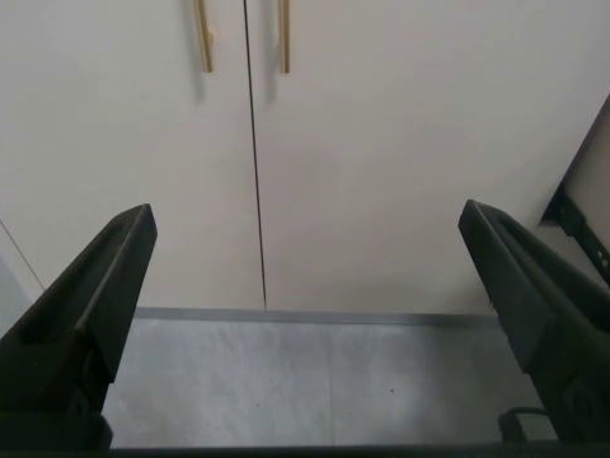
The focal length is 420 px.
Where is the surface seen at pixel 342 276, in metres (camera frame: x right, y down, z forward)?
(0.063, 0.082, 0.718)

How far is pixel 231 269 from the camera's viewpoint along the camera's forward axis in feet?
2.30

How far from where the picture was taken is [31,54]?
1.443ft

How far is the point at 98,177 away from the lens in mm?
559

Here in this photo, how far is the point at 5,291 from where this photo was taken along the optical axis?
67.8cm

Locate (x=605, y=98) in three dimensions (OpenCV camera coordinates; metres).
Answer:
(0.348, -0.151, 0.500)

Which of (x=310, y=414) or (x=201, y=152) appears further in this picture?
(x=310, y=414)

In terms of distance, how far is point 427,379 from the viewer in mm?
810

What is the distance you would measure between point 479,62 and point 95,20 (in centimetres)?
41.2

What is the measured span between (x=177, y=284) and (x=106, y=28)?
43.1cm

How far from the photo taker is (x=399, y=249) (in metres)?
0.67

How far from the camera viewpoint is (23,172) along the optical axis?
0.55m

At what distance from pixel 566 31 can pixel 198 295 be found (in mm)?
644

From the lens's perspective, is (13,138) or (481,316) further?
(481,316)

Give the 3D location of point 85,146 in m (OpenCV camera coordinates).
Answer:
(-0.286, -0.107, 0.525)

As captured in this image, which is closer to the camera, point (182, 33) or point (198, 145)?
point (182, 33)

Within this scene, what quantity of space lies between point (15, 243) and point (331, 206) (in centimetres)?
51.0

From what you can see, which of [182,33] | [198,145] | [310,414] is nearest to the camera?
[182,33]

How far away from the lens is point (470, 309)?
0.79 meters

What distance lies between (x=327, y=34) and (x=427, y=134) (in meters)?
0.18

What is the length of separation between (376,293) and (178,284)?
353 millimetres

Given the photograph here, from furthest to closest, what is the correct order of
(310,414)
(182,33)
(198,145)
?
1. (310,414)
2. (198,145)
3. (182,33)

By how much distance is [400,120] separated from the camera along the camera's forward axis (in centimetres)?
51.2
